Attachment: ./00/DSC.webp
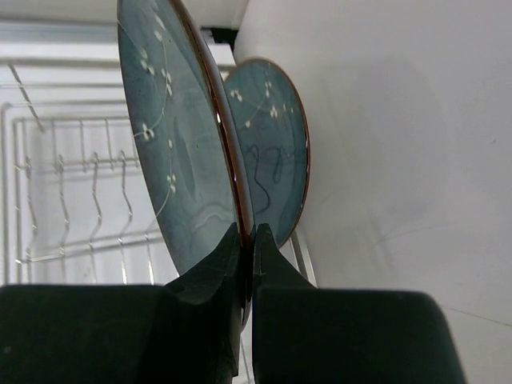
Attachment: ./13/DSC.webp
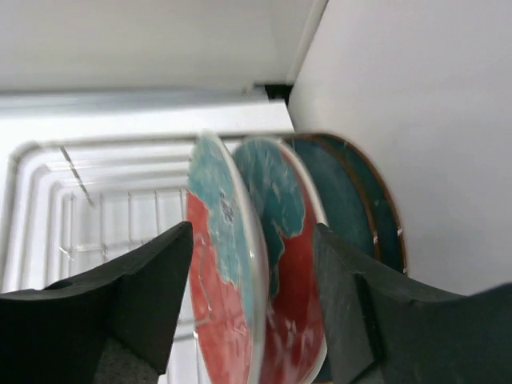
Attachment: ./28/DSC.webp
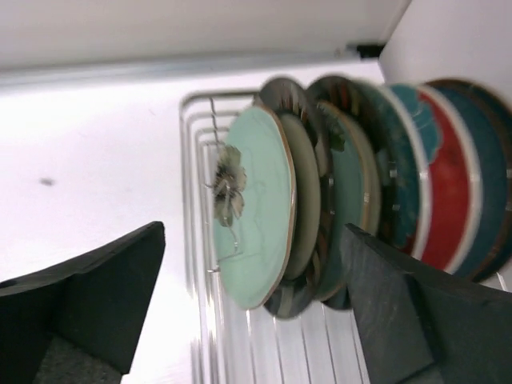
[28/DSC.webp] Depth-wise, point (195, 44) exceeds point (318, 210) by twenty-five centimetres.
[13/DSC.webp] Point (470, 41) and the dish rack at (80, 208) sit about forty-two centimetres from each other.
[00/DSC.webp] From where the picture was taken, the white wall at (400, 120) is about twenty-seven centimetres away.
